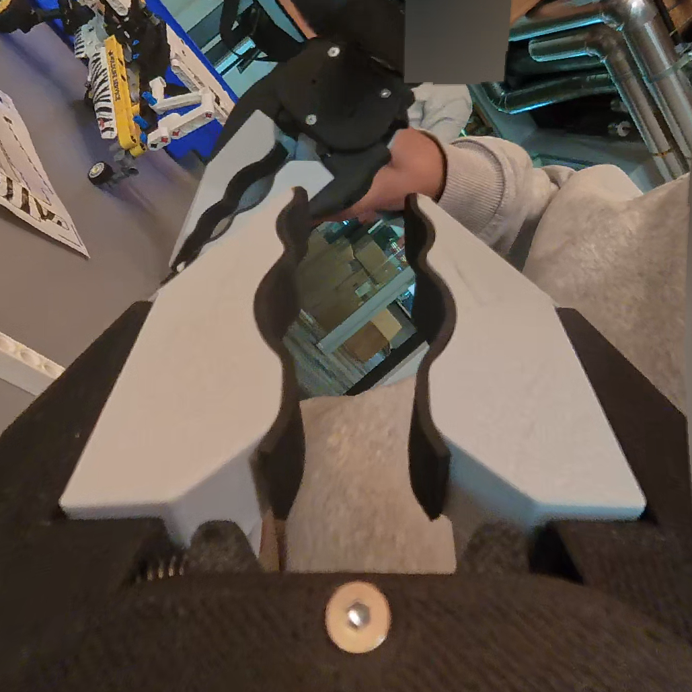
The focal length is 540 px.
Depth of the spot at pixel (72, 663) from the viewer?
0.054 m
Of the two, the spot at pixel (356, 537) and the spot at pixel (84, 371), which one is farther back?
the spot at pixel (356, 537)
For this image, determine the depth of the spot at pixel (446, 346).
0.092 m
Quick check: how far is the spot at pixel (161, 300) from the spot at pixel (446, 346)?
0.050 m
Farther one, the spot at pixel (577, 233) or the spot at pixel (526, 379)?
the spot at pixel (577, 233)
